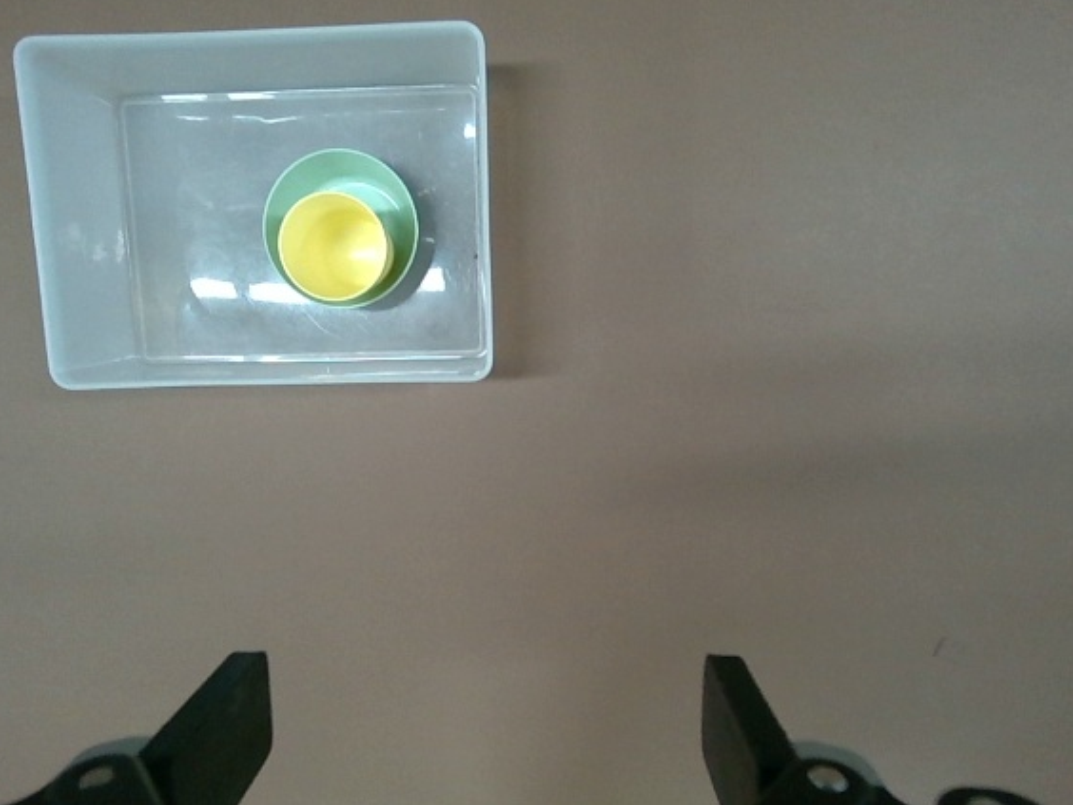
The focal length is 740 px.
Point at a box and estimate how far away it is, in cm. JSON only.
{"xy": [80, 204], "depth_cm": 55.2}
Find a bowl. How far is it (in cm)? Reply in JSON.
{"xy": [396, 196], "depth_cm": 57.7}
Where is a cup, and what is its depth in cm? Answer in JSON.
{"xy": [335, 250], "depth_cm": 56.4}
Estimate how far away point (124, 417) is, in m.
0.625
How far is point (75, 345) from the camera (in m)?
0.543
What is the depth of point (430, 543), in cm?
63.4
